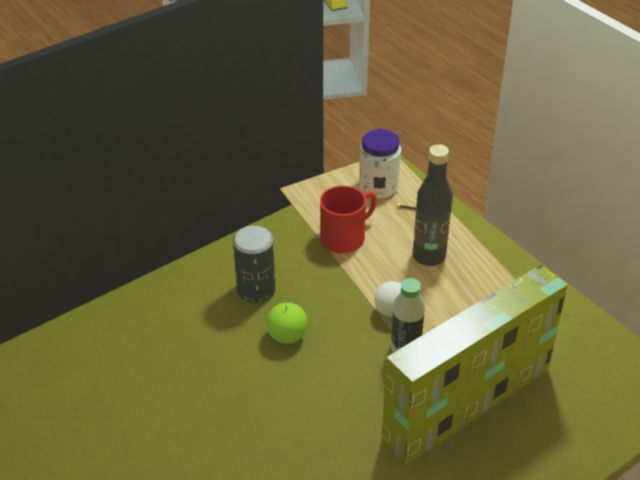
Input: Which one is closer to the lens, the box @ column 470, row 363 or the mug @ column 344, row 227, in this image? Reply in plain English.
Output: Going with the box.
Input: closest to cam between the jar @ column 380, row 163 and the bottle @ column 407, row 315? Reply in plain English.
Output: Should be the bottle.
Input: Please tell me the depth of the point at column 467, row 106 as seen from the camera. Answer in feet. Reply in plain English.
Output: I'd say 11.3 ft.
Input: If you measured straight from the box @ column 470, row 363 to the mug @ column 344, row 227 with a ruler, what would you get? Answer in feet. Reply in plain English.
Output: Close to 1.4 ft.
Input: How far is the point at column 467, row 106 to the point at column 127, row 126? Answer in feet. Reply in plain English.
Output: Approximately 5.8 ft.
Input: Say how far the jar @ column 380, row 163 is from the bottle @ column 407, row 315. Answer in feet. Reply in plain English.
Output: roughly 1.3 ft
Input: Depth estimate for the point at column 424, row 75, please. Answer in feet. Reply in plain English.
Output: Close to 11.7 ft.
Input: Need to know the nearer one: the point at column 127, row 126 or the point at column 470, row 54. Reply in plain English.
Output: The point at column 127, row 126.
